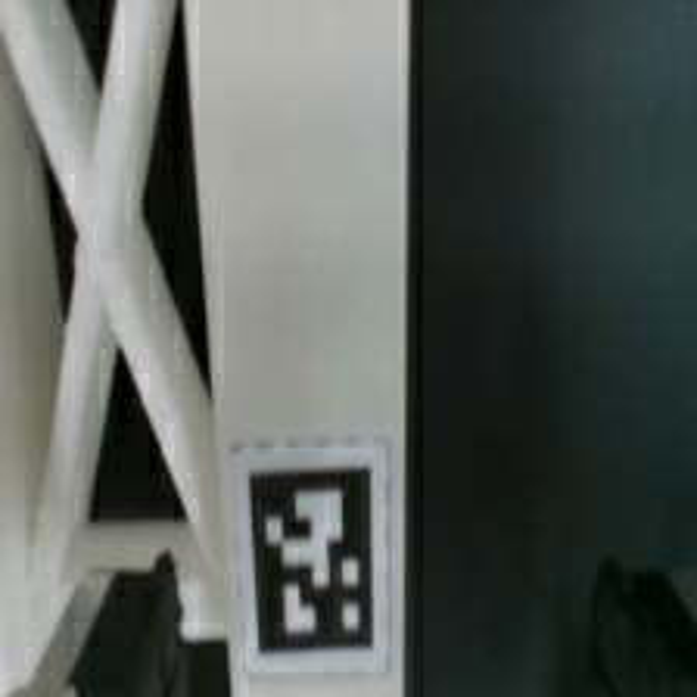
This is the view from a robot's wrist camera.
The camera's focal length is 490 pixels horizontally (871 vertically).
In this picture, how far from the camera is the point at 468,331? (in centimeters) 10.6 cm
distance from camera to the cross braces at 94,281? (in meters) 0.082 m
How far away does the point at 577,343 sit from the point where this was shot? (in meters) 0.107 m
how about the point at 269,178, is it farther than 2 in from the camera Yes
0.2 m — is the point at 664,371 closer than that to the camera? Yes
